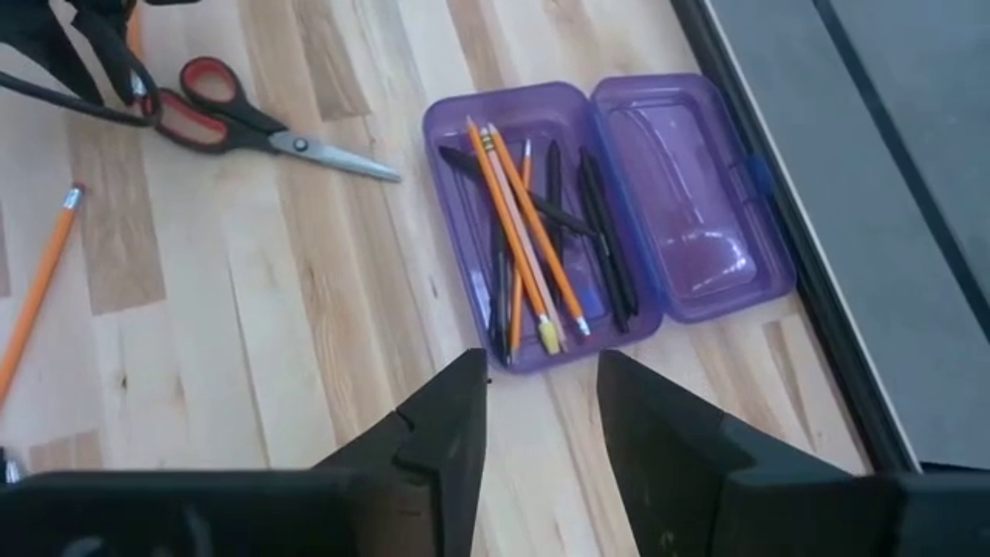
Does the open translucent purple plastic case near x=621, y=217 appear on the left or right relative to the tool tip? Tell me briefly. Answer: Right, as far as I can tell.
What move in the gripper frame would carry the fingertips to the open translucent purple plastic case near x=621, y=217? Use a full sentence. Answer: Move 9.1 centimeters to the right, 3.7 centimeters down and 30.0 centimeters forward.
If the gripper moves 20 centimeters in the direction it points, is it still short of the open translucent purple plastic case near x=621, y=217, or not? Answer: Yep.
